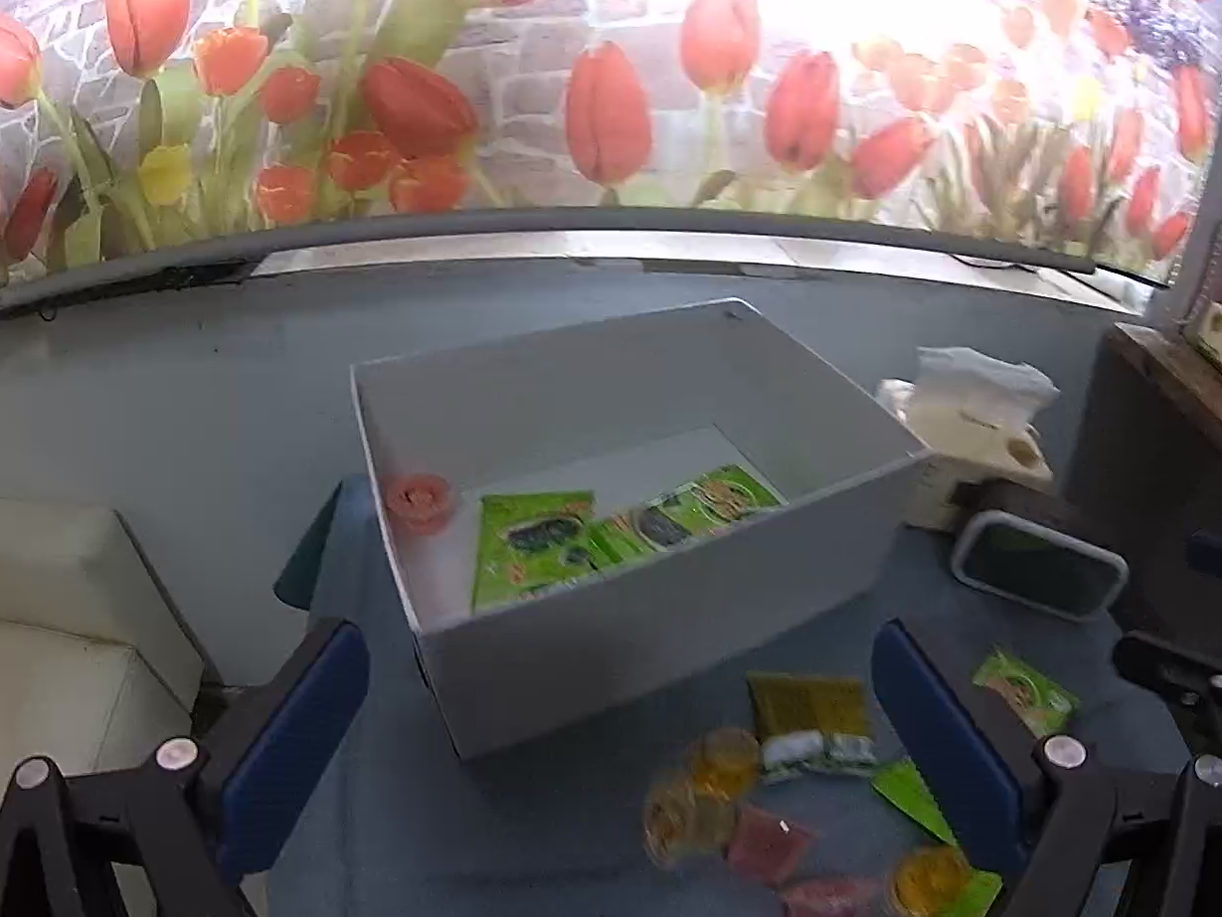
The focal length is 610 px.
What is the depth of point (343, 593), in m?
0.356
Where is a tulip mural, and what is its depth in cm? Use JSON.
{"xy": [626, 14], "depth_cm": 33.5}
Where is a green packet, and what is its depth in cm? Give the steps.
Position in the image: (533, 544)
Endpoints: (478, 552), (590, 547)
Span in the image = sqrt((590 - 478)^2 + (552 - 547)^2) = 112 px
True span ≈ 7.0 cm
Distance from the camera = focal length * true span / span in the image = 610 * 7.0 / 112 = 38.1 cm
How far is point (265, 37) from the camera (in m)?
0.295
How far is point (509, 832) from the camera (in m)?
0.248
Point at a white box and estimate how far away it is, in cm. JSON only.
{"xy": [621, 409], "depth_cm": 45.9}
